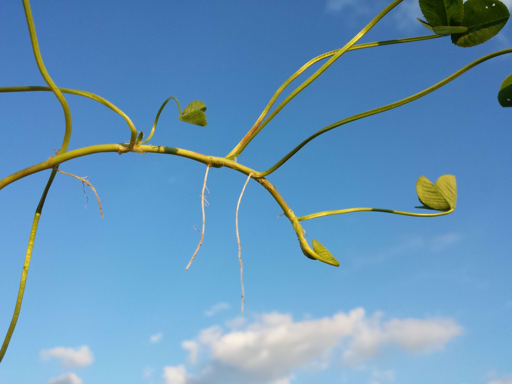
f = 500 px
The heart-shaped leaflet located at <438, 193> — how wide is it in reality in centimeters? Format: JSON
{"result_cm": 1.1}
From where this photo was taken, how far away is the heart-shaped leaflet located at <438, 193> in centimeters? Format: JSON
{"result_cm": 13.6}
